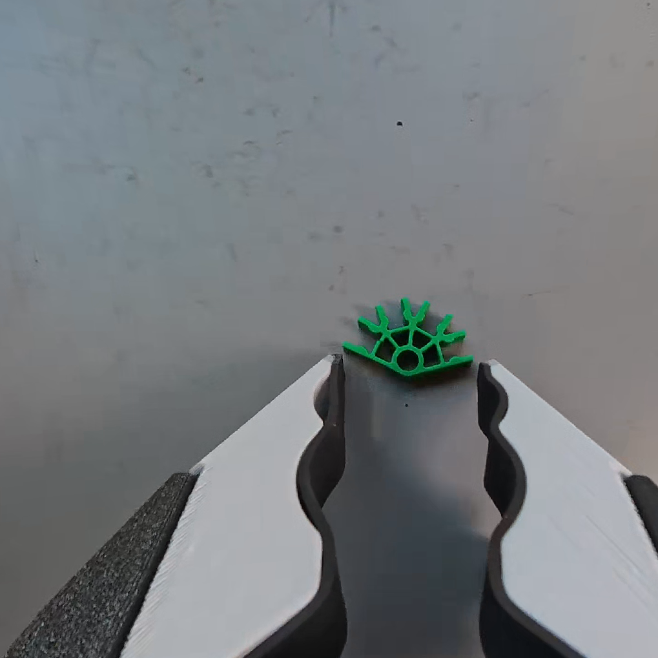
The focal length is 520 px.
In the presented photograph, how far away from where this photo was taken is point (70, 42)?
20.1 centimetres

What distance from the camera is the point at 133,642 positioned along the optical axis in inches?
2.56

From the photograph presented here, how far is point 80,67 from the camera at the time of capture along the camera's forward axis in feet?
0.649

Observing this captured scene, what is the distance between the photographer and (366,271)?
0.166 meters

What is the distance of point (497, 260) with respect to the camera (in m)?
0.162

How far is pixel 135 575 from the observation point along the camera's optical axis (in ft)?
0.247

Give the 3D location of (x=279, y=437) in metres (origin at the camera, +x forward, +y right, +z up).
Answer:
(0.104, -0.009, -0.022)

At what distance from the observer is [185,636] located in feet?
0.212

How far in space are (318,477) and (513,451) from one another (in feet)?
0.124

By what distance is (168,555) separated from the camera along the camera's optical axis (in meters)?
0.078

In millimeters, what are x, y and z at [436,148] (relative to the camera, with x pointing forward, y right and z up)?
(176, 36, 56)

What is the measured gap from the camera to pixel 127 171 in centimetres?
18.5

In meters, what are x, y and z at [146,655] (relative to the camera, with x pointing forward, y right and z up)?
(0.063, -0.022, -0.041)
